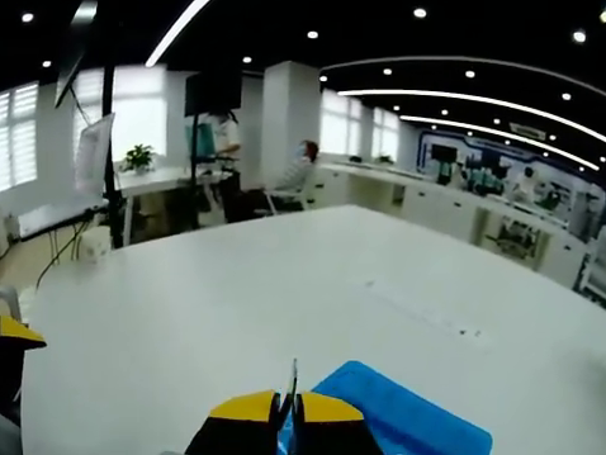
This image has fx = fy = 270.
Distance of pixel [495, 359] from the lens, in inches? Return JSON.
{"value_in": 11.4}
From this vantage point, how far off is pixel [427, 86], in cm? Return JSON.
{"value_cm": 400.4}
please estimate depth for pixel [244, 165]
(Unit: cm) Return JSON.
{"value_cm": 480.2}
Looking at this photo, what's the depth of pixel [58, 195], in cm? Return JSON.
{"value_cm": 282.0}
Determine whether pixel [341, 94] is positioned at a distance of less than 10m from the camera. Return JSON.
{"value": true}
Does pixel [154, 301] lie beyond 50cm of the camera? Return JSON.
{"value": false}
